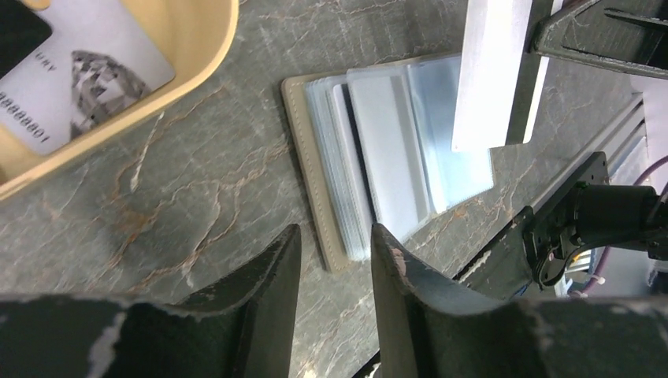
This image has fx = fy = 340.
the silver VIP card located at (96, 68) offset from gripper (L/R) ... Left by 0.08 m.
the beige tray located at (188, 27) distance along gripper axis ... 0.05 m.
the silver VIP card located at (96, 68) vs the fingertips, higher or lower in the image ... Higher.
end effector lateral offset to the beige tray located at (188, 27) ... Left by 0.06 m.
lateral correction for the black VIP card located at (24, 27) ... Left.
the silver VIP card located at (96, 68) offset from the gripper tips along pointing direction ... 0.03 m.
